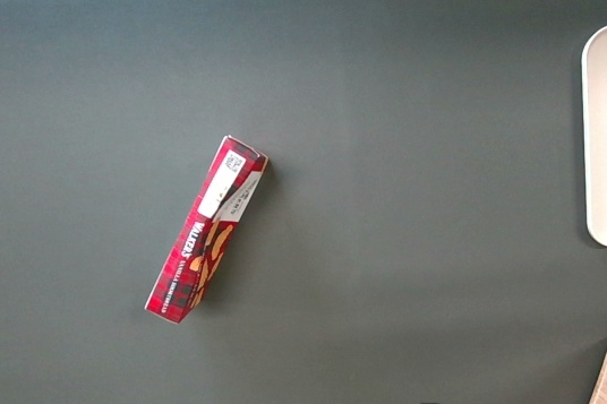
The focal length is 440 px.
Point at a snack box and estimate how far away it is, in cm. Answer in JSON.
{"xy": [205, 225], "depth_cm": 46.3}
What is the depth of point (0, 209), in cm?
56.2
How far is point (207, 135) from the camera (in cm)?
54.5
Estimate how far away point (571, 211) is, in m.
0.563
